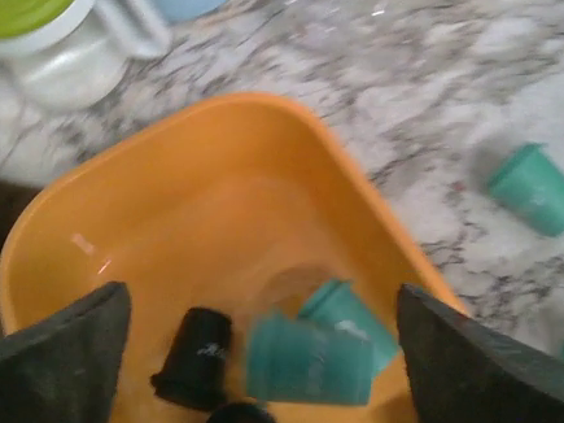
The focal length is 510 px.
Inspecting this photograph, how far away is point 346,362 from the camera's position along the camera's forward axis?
0.656 feet

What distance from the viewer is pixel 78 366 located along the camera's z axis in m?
0.109

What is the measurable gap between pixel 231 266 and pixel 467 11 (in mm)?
222

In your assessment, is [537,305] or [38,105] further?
[38,105]

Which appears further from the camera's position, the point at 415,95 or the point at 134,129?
the point at 134,129

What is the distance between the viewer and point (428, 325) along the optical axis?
119mm

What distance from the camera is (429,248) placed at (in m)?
0.266

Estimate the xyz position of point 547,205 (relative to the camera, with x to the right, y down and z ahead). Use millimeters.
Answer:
(126, -3, 244)

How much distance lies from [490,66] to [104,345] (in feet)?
0.910

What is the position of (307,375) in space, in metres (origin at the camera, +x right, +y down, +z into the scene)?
(0.010, 0.065, 0.197)

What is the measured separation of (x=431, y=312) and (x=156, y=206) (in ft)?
0.631

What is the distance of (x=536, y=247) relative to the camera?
258 millimetres

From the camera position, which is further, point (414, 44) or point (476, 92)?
point (414, 44)

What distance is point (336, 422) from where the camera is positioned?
0.231 meters

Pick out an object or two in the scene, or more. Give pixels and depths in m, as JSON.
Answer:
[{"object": "orange basket", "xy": [202, 199], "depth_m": 0.285}]

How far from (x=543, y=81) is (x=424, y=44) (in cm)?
7.3

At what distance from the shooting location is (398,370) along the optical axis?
9.30 inches

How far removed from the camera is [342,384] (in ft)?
0.650
